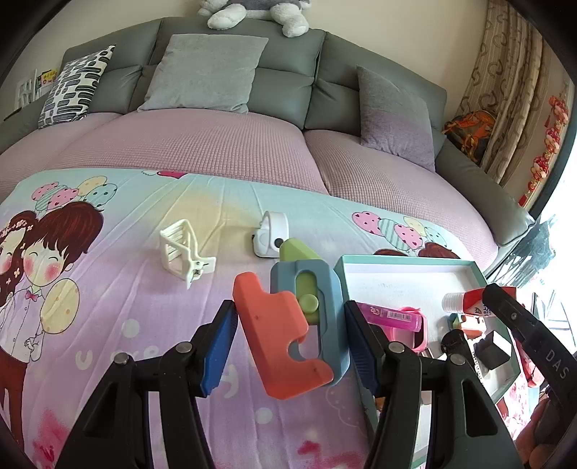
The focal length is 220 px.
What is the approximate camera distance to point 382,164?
0.588 m

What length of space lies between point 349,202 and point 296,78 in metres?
0.721

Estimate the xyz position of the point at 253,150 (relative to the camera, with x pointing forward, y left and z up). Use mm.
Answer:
(445, 74, 213)

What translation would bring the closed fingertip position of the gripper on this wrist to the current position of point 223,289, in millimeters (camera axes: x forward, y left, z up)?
(73, 62, -5)

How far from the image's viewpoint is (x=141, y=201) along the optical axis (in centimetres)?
25.0

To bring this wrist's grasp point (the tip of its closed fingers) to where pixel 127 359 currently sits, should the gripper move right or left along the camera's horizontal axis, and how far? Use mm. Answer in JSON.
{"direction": "left", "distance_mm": 62}

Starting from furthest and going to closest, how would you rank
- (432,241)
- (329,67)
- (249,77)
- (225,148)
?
(329,67) > (249,77) > (225,148) > (432,241)

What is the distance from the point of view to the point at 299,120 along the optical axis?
80.4cm

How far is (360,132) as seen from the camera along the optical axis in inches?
30.90

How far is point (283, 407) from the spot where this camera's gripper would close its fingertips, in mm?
91

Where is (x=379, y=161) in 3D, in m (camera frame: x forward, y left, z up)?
(0.604, -0.283, 0.268)

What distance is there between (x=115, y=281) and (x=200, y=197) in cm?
16.1

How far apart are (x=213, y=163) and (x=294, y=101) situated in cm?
59.8

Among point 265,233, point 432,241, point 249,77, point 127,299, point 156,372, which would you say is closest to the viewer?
point 156,372

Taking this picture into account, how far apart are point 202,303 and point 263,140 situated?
1.464 ft

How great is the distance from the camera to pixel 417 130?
0.711 metres

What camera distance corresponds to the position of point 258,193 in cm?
32.6

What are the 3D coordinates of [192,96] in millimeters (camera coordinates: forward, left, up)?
(558, 316, 504)

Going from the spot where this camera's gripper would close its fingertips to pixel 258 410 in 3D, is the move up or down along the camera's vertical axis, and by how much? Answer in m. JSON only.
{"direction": "down", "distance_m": 0.089}

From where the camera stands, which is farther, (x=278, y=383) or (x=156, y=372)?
(x=278, y=383)

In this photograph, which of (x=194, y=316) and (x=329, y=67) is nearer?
(x=194, y=316)

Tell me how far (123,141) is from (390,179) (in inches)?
26.66

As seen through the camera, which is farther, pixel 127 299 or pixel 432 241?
pixel 432 241

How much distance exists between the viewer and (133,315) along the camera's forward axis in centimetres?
15.7

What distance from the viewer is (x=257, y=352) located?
0.095 meters

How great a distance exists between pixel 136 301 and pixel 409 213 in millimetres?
544

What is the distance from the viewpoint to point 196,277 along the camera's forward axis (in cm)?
18.9
